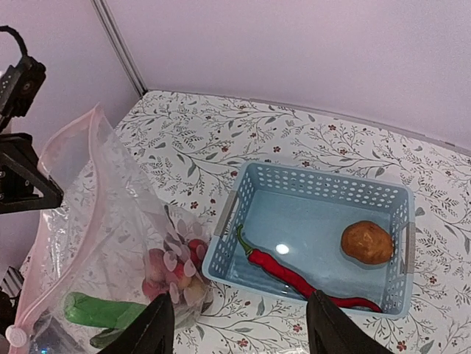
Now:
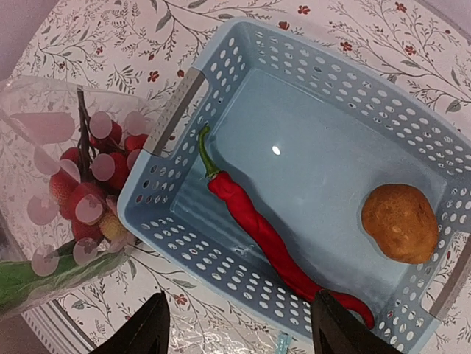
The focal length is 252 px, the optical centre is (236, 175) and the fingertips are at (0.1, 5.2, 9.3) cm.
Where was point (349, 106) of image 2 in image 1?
[315, 195]
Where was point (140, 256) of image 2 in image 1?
[206, 320]
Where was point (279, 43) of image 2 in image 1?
[271, 171]
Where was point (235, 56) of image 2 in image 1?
[249, 183]
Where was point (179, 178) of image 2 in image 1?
[229, 259]
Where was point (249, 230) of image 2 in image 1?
[280, 276]
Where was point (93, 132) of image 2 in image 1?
[178, 231]
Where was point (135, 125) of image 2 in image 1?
[197, 231]
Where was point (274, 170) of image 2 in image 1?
[284, 242]
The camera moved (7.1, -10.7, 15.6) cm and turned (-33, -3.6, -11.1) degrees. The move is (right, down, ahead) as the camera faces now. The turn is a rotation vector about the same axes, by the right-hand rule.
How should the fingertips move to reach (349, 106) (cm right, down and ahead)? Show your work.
Same point in image 1: (315, 195)
Lens distortion: too large to triangulate
Depth: about 22.9 cm
Right of the camera: about 11.4 cm
Down from the camera: about -6.9 cm
From the fingertips = (right, down, depth) - fingertips = (11.4, -6.9, 22.9) - (0.1, 5.2, 9.3) = (11.3, -12.1, 13.6) cm
Would closing now pinch that exact spot? no
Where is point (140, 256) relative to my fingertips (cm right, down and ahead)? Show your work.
Same point in image 1: (206, 320)
Lens distortion: too large to triangulate
Depth: about 27.9 cm
Right of the camera: about -11.6 cm
Down from the camera: about 9.7 cm
From the fingertips = (right, down, depth) - fingertips = (-11.6, 9.7, 27.9) - (0.1, 5.2, 9.3) = (-11.7, 4.5, 18.6) cm
Would closing now pinch that exact spot? no
